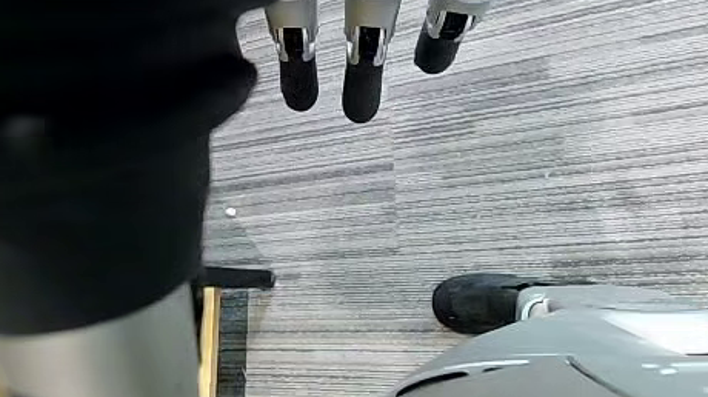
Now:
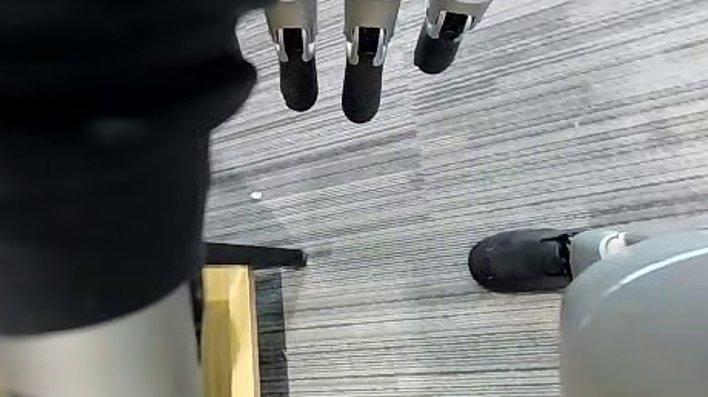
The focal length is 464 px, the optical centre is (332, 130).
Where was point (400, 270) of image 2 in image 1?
[366, 300]
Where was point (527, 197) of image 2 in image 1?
[494, 241]
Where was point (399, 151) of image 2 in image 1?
[375, 182]
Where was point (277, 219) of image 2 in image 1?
[250, 237]
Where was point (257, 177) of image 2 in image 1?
[234, 193]
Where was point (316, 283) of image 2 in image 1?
[282, 306]
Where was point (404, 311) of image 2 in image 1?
[365, 342]
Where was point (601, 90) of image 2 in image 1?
[572, 144]
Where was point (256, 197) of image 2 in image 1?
[230, 214]
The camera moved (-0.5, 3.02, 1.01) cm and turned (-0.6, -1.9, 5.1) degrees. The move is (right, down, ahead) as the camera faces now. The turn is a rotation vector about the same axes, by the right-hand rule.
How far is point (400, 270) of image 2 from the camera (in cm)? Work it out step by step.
Same point in image 1: (366, 300)
Lens distortion: small
Corrected for the turn = (366, 300) rotated by (0.6, 1.9, -5.1) degrees = (396, 291)
Shift in y = 291 - 270 = 21 px
Pixels from centre = 291 - 130 = 161 px
Depth = (focal length * move down - pixels from centre * move ahead) / shift = (464 * 3.02 - 161 * 1.01) / 21 = (1401.28 - 162.61) / 21 = 1238.67 / 21 = 59.0 cm
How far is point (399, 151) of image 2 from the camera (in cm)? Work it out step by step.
Same point in image 1: (375, 182)
Lens distortion: small
Corrected for the turn = (375, 182) rotated by (0.6, 1.9, -5.1) degrees = (395, 173)
Shift in y = 173 - 151 = 22 px
Pixels from centre = 173 - 130 = 43 px
Depth = (focal length * move down - pixels from centre * move ahead) / shift = (464 * 3.02 - 43 * 1.01) / 22 = (1401.28 - 43.43) / 22 = 1357.85 / 22 = 61.7 cm
